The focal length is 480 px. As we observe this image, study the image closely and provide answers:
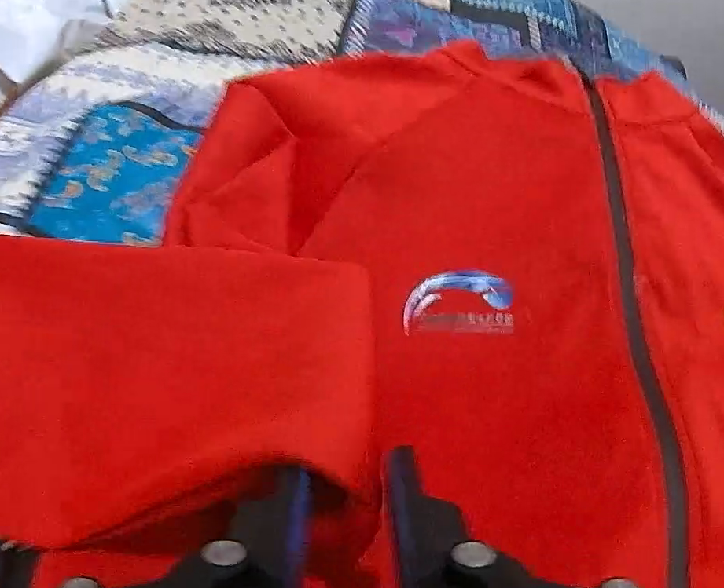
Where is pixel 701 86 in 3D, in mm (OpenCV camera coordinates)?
(1249, -804, 1344)

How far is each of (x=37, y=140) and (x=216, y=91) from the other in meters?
0.13

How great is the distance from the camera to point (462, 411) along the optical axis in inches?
8.28

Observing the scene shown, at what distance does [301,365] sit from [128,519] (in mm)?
74

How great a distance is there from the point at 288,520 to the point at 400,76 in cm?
29.1

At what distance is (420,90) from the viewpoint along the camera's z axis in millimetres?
295

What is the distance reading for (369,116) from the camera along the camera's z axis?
281 mm

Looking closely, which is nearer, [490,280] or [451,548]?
[451,548]

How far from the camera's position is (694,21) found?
1.15 metres

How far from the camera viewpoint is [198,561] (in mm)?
70

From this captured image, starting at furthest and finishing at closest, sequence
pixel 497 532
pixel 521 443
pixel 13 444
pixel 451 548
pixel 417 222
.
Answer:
pixel 417 222, pixel 521 443, pixel 497 532, pixel 13 444, pixel 451 548

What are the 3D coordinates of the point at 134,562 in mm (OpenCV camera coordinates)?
(-81, 93, 137)

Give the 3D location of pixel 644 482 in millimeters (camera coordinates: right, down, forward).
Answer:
(121, 76, 168)

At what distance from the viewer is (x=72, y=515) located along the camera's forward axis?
0.438 feet

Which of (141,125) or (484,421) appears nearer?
(484,421)

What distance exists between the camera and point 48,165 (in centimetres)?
22.0

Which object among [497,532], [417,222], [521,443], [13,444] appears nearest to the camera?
[13,444]

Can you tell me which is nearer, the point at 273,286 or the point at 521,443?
the point at 273,286

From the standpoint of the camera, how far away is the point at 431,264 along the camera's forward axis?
0.26 metres

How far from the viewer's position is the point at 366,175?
270 millimetres

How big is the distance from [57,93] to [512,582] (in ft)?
1.26

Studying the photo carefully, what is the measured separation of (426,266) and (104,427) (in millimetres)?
180

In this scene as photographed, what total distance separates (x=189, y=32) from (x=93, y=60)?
0.282 feet
